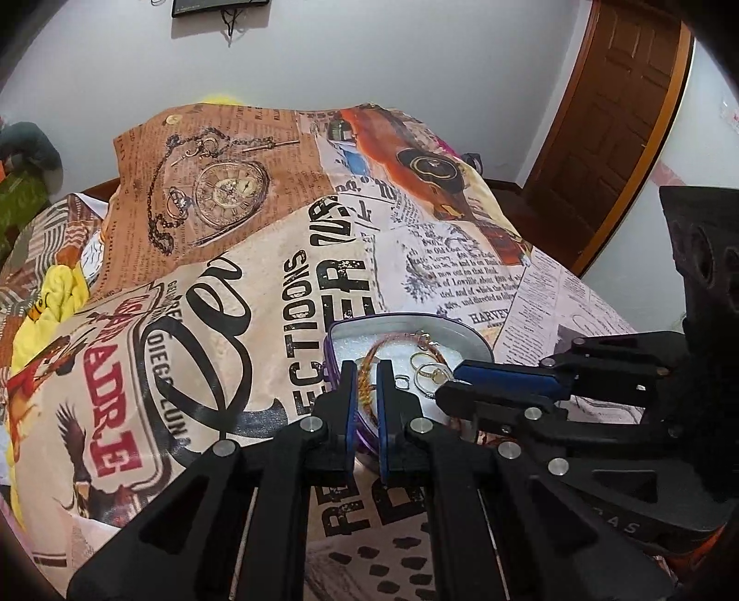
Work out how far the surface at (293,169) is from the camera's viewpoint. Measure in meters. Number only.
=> 0.392
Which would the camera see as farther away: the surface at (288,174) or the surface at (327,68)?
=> surface at (327,68)
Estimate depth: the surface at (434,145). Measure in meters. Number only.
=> 0.607
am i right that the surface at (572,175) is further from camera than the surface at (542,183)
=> no
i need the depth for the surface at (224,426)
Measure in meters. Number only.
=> 0.144
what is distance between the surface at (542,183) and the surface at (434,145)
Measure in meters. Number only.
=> 1.630
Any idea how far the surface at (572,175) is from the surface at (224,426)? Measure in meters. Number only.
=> 2.150
